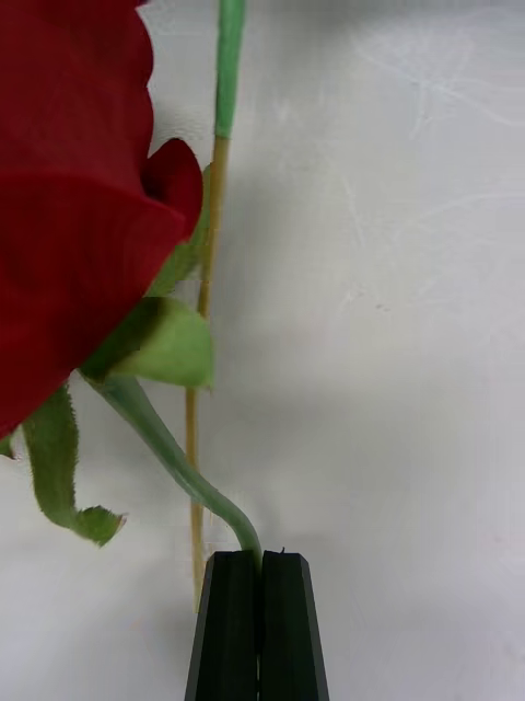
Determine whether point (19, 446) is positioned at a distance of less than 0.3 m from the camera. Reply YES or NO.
YES

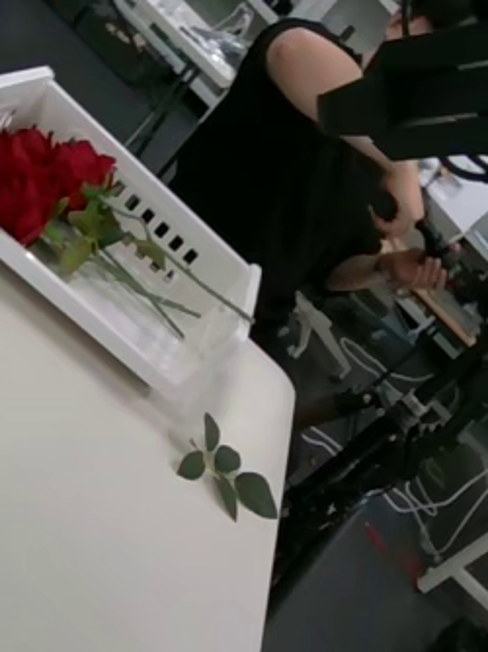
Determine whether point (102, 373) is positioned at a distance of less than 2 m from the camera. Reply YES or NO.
YES

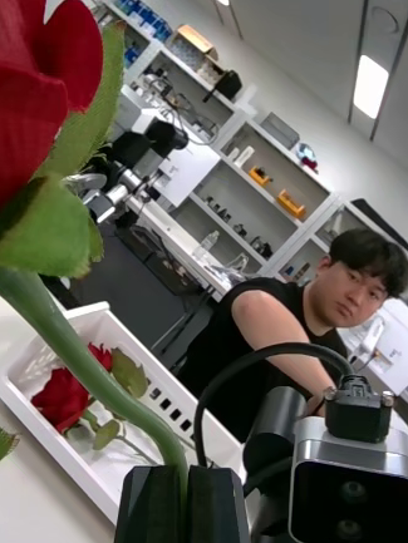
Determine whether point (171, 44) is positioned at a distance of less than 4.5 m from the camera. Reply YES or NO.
NO

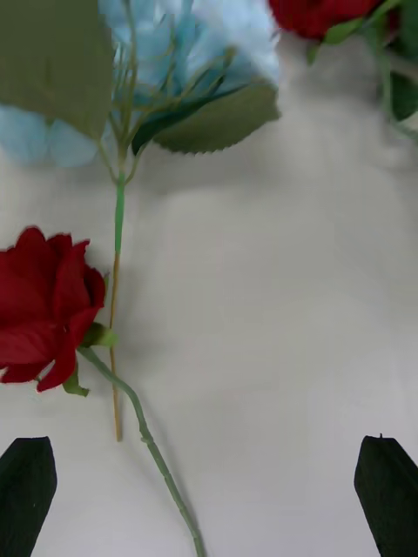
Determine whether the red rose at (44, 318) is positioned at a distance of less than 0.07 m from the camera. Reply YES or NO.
NO

